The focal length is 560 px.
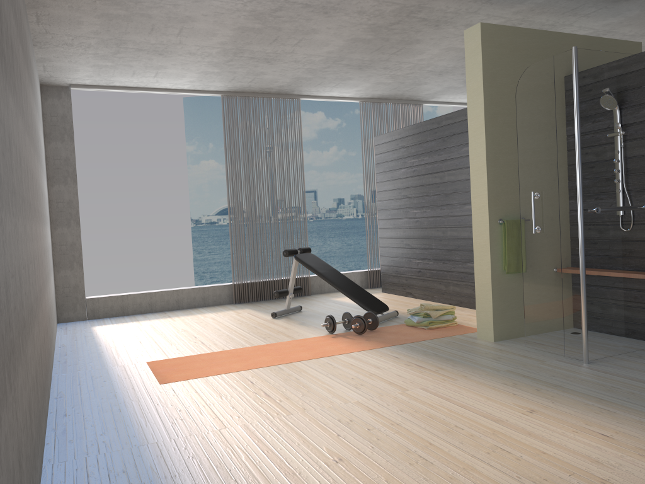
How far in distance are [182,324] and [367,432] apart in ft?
12.3

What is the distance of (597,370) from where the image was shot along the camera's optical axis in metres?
3.52

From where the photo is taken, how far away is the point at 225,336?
17.2ft

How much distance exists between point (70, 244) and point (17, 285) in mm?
4993

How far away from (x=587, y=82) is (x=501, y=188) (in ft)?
3.46

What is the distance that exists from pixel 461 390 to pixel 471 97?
2403 millimetres

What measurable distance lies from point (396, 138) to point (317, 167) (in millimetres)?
30047

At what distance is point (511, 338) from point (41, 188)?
4.04m

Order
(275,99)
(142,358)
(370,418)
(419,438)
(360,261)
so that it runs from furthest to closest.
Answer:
(360,261)
(275,99)
(142,358)
(370,418)
(419,438)

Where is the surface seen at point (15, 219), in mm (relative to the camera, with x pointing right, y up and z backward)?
(-1130, 82, -2056)

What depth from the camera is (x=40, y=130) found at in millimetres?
5480

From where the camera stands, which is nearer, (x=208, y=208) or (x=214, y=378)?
(x=214, y=378)

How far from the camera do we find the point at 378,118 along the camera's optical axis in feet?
26.9

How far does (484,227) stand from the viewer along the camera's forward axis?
14.6 ft

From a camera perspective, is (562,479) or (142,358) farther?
(142,358)

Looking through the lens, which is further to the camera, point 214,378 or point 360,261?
point 360,261

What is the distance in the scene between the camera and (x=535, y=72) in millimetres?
3920

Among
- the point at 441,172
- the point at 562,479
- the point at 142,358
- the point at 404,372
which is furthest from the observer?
the point at 441,172

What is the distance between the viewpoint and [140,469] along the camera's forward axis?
2.44 meters

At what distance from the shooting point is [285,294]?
20.3ft

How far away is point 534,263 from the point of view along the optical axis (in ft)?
13.3

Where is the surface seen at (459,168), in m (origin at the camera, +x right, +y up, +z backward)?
(1.49, 0.80, -6.06)

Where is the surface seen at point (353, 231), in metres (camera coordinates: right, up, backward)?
(2.02, 0.69, -36.94)
